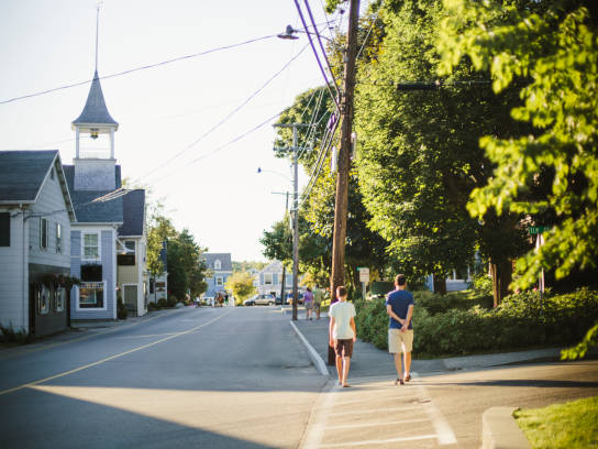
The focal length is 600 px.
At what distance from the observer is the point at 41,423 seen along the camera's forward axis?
8.34 meters

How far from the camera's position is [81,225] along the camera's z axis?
42.0 metres

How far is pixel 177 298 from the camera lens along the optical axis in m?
72.2

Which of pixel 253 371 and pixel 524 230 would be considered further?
pixel 524 230

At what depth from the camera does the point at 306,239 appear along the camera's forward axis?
4250 cm

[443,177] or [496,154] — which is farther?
[443,177]

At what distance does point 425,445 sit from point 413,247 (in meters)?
12.3

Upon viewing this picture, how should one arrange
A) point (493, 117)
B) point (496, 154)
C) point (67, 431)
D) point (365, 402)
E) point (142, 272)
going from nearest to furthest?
point (496, 154)
point (67, 431)
point (365, 402)
point (493, 117)
point (142, 272)

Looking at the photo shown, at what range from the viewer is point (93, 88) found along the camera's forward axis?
147 feet

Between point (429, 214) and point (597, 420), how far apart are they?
41.7 feet

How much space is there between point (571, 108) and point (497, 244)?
13829 millimetres

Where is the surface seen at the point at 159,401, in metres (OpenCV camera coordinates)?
(-2.30, 2.92, 9.90)

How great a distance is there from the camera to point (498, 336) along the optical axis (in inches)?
566

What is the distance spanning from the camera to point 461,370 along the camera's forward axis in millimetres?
12433

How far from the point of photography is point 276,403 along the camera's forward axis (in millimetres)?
9619

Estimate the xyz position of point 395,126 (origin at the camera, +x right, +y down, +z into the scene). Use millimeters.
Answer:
(3051, -3119, 18926)

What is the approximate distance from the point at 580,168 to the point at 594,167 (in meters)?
0.31

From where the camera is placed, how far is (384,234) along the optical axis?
66.6 feet

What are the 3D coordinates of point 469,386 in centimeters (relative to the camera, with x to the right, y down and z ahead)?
(286, 271, 997)

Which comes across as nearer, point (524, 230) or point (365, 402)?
point (365, 402)

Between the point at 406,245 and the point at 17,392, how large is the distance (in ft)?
38.9

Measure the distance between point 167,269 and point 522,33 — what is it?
67.8 m

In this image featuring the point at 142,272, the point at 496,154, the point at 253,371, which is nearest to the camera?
the point at 496,154
